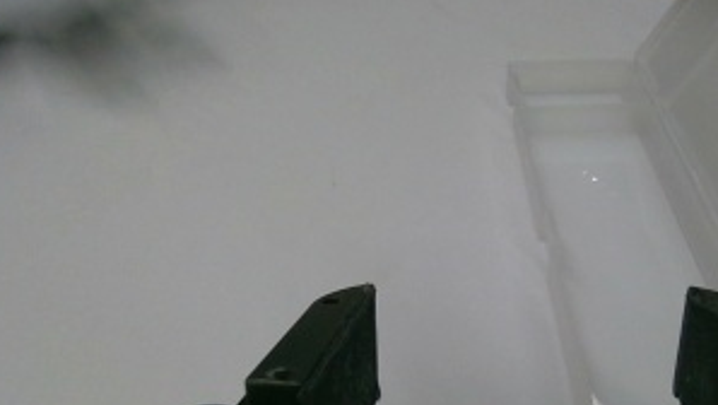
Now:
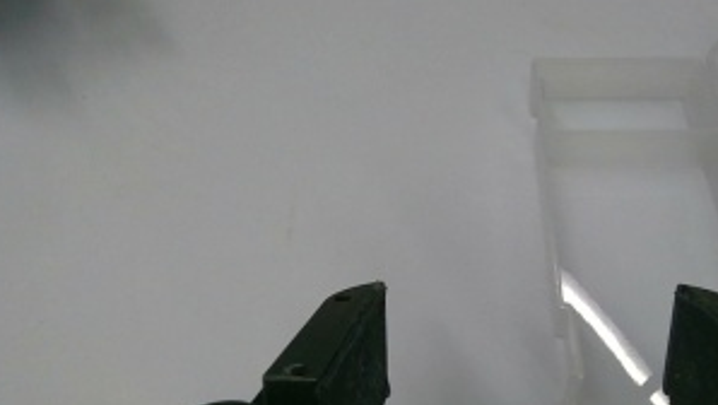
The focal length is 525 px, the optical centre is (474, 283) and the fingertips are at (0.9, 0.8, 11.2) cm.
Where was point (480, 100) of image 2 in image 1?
[469, 94]
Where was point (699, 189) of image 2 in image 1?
[638, 151]
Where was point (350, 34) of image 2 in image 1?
[362, 52]
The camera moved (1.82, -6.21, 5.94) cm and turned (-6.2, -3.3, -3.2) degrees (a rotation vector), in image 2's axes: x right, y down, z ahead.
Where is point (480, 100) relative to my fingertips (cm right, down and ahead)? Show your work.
Same point in image 1: (469, 94)
Lens distortion: small
Corrected for the turn = (469, 94) rotated by (6.2, 3.3, 3.2) degrees = (512, 27)
Shift in y = 27 - 100 = -73 px
Pixels from centre = 27 - 283 = -256 px
Depth = (focal length * move down - pixels from centre * move ahead) / shift = (525 * (-6.21) - (-256) * 5.94) / (-73) = (-3260.25 - (-1520.64)) / (-73) = -1739.61 / (-73) = 23.8 cm
Right of the camera = (x - centre x) * depth / focal length = (480 - 474) * 23.8 / 525 = 0.3 cm
Down from the camera = (y - centre y) * depth / focal length = (100 - 283) * 23.8 / 525 = -8.3 cm
Offset = (right, down, depth) - fingertips = (0.3, -8.3, 23.8) - (0.9, 0.8, 11.2) = (-0.6, -9.1, 12.6) cm
Between the fingers? no
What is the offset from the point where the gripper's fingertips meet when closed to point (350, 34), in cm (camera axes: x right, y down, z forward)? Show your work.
Same point in image 1: (362, 52)
Lens distortion: small
Corrected for the turn = (362, 52) rotated by (6.2, 3.3, 3.2) degrees = (403, -22)
Shift in y = -22 - 34 = -56 px
Pixels from centre = -22 - 283 = -305 px
Depth = (focal length * move down - pixels from centre * move ahead) / shift = (525 * (-6.21) - (-305) * 5.94) / (-56) = (-3260.25 - (-1811.7)) / (-56) = -1448.55 / (-56) = 25.9 cm
Right of the camera = (x - centre x) * depth / focal length = (350 - 474) * 25.9 / 525 = -6.1 cm
Down from the camera = (y - centre y) * depth / focal length = (34 - 283) * 25.9 / 525 = -12.3 cm
Offset = (right, down, depth) - fingertips = (-6.1, -12.3, 25.9) - (0.9, 0.8, 11.2) = (-7.0, -13.1, 14.7) cm
Between the fingers? no
